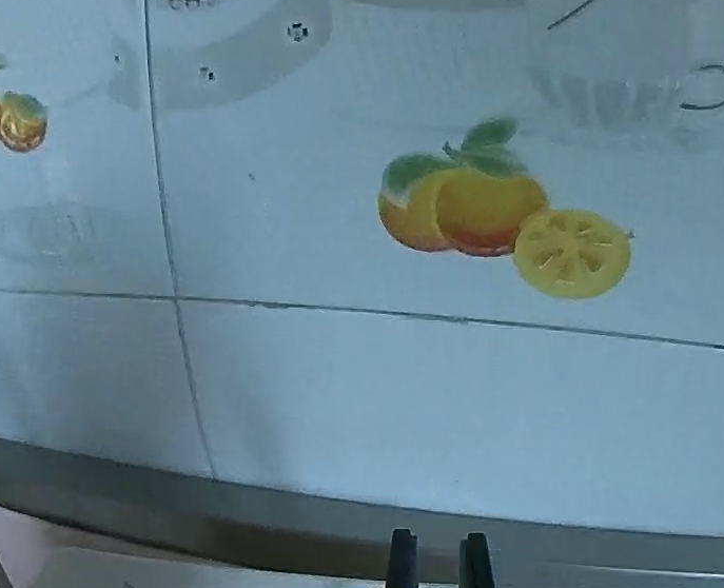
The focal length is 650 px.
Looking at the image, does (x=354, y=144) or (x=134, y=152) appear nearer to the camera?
(x=354, y=144)

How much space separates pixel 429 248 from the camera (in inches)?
10.23

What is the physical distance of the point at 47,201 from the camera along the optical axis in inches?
11.66

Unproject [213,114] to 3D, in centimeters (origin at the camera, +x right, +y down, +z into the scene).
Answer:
(-6.2, -7.5, 25.8)

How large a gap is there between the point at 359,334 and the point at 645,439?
13.9 centimetres

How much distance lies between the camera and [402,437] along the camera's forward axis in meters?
0.302

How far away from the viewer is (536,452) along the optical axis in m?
0.287

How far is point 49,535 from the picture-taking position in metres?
0.348

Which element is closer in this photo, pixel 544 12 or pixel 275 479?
pixel 544 12

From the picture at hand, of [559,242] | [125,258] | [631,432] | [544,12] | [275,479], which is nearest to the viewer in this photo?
[544,12]

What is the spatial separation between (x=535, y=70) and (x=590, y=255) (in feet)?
0.248

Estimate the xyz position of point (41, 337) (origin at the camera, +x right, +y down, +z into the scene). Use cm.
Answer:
(-18.2, 1.9, 33.5)

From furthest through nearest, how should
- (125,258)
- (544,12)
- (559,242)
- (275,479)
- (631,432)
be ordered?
(275,479)
(125,258)
(631,432)
(559,242)
(544,12)

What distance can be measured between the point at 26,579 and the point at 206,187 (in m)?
0.297

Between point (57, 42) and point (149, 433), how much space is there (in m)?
0.212

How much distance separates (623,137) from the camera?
222 mm

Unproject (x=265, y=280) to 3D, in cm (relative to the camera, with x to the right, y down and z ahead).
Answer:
(-4.3, -0.6, 28.5)

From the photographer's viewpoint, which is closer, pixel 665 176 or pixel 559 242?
pixel 665 176

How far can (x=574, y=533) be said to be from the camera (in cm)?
29.6

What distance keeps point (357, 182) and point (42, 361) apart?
21.7 centimetres

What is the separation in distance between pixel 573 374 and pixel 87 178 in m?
0.239

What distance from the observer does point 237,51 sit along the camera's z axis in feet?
0.804

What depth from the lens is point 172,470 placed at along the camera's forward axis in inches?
13.87
